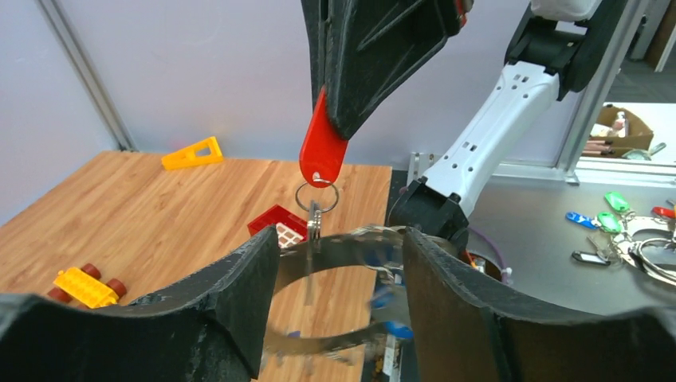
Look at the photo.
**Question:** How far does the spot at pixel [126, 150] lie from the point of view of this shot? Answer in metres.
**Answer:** About 0.885m.

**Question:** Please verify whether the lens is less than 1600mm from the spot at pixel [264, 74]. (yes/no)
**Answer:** Yes.

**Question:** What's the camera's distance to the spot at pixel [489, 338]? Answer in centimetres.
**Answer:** About 6.4cm.

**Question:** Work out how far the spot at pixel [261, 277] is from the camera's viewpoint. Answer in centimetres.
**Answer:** About 11.6cm.

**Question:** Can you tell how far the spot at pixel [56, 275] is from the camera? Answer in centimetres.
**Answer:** About 53.5cm.

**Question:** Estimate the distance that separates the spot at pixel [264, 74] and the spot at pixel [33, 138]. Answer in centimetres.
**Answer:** About 48.1cm.

